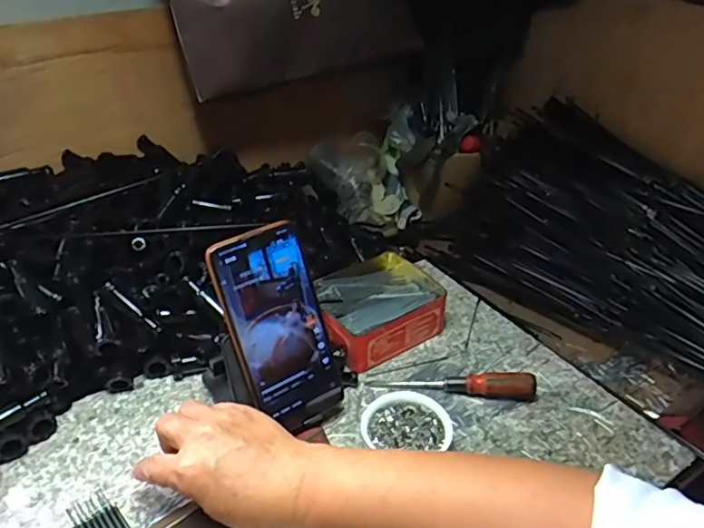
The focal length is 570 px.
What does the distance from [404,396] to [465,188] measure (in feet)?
1.147

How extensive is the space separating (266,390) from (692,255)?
466 millimetres

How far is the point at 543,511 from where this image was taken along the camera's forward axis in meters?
0.316

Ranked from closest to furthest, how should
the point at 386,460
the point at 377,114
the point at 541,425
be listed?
the point at 386,460 → the point at 541,425 → the point at 377,114

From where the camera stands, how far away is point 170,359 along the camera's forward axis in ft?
1.756

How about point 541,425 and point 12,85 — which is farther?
point 12,85

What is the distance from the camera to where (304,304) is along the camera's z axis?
468 millimetres

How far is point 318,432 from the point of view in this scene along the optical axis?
18.24 inches

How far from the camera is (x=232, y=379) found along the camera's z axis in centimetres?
44.9

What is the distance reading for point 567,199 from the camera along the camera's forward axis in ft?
2.240

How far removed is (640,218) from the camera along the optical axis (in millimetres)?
639

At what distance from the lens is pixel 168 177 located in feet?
2.235

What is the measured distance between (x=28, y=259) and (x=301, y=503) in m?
0.365

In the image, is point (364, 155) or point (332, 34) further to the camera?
point (364, 155)

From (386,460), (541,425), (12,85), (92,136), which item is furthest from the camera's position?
(92,136)

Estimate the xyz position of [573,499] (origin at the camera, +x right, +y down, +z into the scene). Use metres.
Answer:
(0.125, 0.133, 0.319)

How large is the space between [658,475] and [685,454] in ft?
0.125

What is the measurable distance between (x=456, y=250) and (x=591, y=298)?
0.637 ft

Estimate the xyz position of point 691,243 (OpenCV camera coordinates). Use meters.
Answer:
(0.367, -0.022, 0.610)

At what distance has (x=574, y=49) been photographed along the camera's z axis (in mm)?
833

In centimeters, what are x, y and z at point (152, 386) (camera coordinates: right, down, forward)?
(-18.9, 11.6, 53.7)

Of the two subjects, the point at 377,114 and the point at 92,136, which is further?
the point at 377,114

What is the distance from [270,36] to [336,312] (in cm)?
31.5
